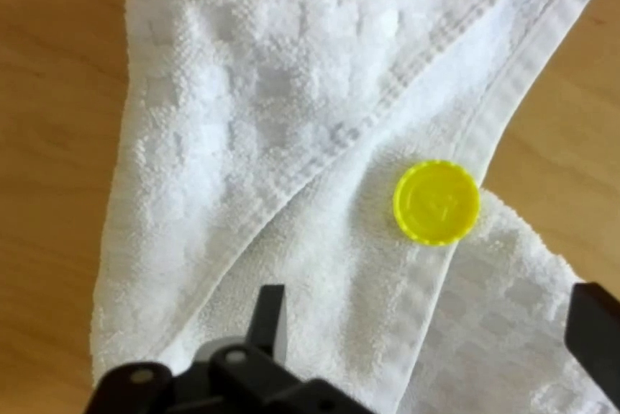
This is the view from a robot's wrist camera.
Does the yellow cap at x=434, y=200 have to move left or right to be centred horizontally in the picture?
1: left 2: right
1
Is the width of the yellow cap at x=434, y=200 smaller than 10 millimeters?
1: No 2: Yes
1
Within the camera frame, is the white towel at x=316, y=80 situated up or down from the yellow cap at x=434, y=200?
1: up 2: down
1
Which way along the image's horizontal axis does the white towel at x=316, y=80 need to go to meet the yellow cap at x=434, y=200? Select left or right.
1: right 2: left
1
